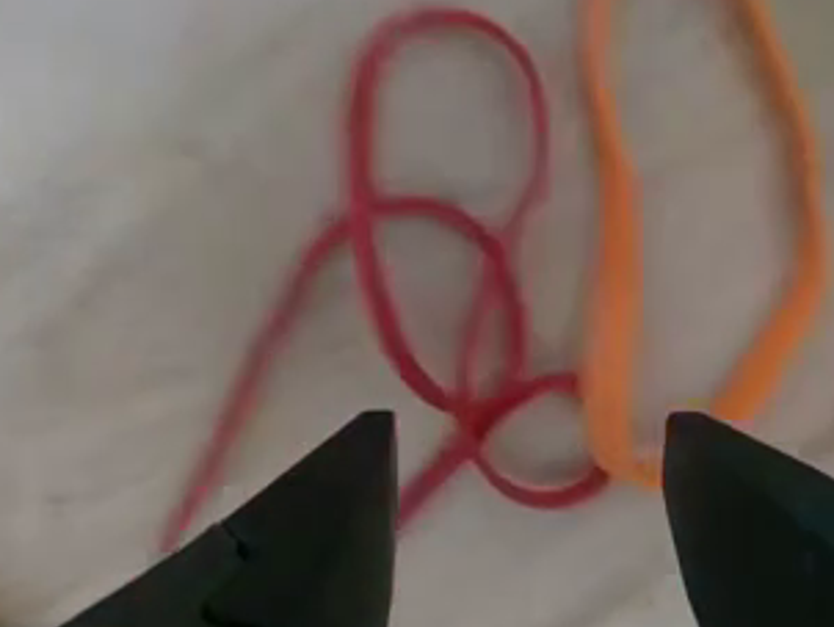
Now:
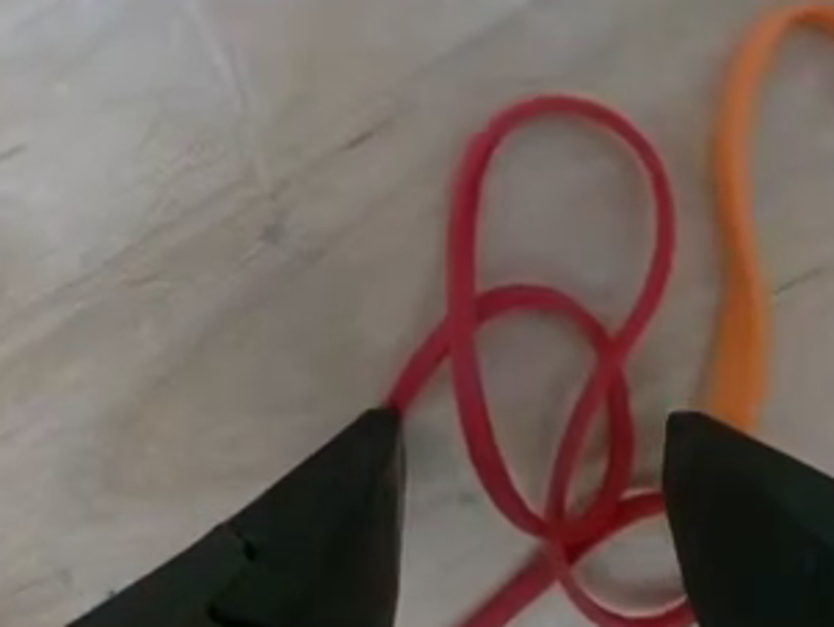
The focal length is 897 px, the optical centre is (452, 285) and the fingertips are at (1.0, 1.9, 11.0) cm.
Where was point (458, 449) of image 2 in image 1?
[368, 339]
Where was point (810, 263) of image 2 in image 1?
[675, 154]
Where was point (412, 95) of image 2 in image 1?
[304, 13]
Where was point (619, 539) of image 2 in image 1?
[522, 418]
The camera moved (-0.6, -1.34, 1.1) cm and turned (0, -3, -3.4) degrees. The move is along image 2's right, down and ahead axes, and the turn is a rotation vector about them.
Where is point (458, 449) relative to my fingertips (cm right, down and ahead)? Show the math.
Match in image 1: (368, 339)
Lens distortion: small
With the camera's turn undone = (368, 339) rotated by (0, 3, 3.4) degrees = (412, 335)
Parallax in y = 335 - 449 = -114 px
Pixels from centre = 335 - 285 = 50 px
Depth = (focal length * move down - pixels from centre * move ahead) / parallax = (897 * (-1.34) - 50 * 1.1) / (-114) = (-1201.98 - 55) / (-114) = -1256.98 / (-114) = 11.0 cm
Right of the camera = (x - centre x) * depth / focal length = (458 - 452) * 11.0 / 897 = 0.1 cm
Down from the camera = (y - centre y) * depth / focal length = (449 - 285) * 11.0 / 897 = 2.0 cm
Offset = (right, down, depth) - fingertips = (0.1, 2.0, 11.0) - (1.0, 1.9, 11.0) = (-0.9, 0.1, 0.0) cm
Between the fingers? yes
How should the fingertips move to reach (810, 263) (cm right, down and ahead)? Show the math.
Match in image 1: (675, 154)
Lens distortion: small
With the camera's turn undone = (675, 154) rotated by (0, 3, 3.4) degrees = (733, 167)
Parallax in y = 167 - 263 = -96 px
Pixels from centre = 167 - 285 = -118 px
Depth = (focal length * move down - pixels from centre * move ahead) / parallax = (897 * (-1.34) - (-118) * 1.1) / (-96) = (-1201.98 - (-129.8)) / (-96) = -1072.18 / (-96) = 11.2 cm
Right of the camera = (x - centre x) * depth / focal length = (810 - 452) * 11.2 / 897 = 4.5 cm
Down from the camera = (y - centre y) * depth / focal length = (263 - 285) * 11.2 / 897 = -0.3 cm
Offset = (right, down, depth) - fingertips = (4.5, -0.3, 11.2) - (1.0, 1.9, 11.0) = (3.5, -2.2, 0.2) cm
Between the fingers? no
